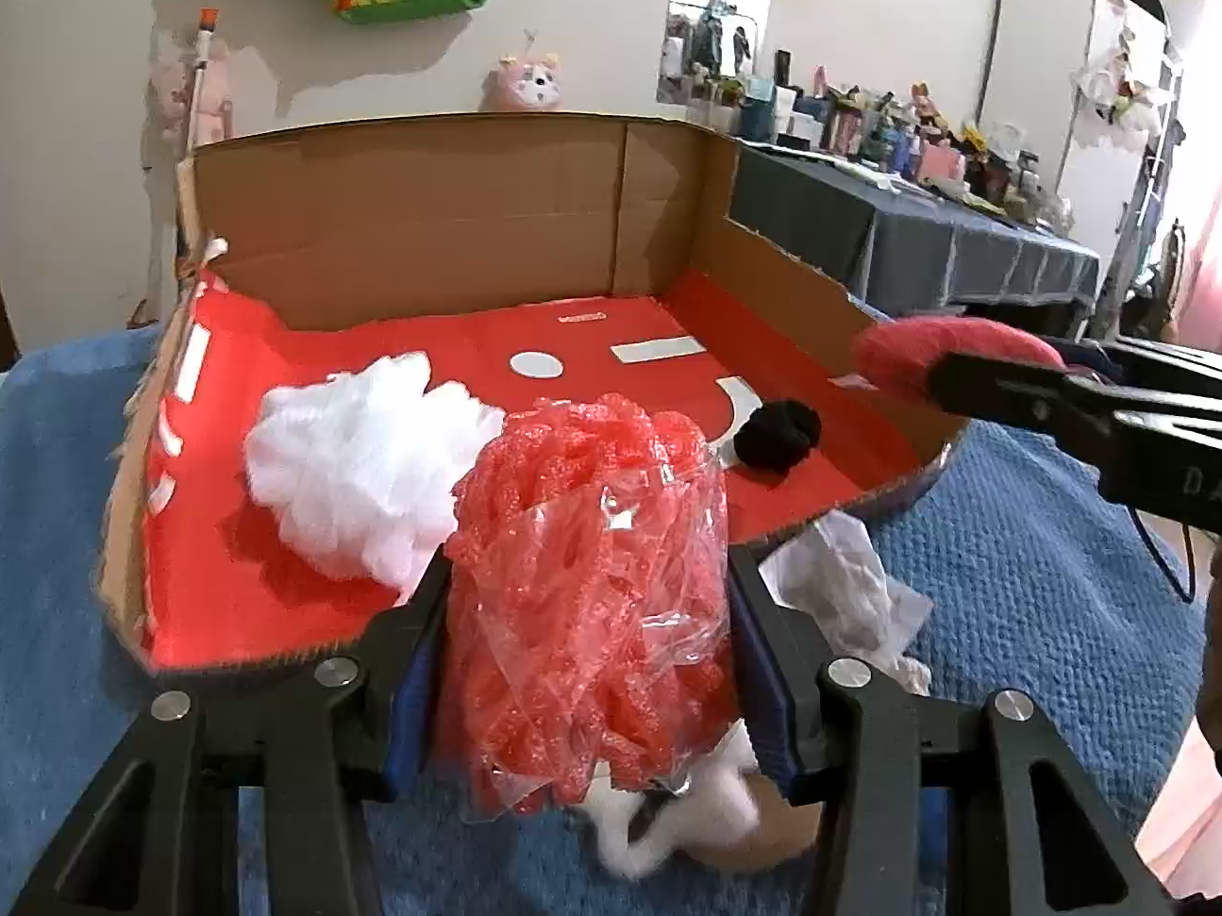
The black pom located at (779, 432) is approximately four centimetres in width.
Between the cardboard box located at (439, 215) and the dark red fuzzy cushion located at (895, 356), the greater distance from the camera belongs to the cardboard box.
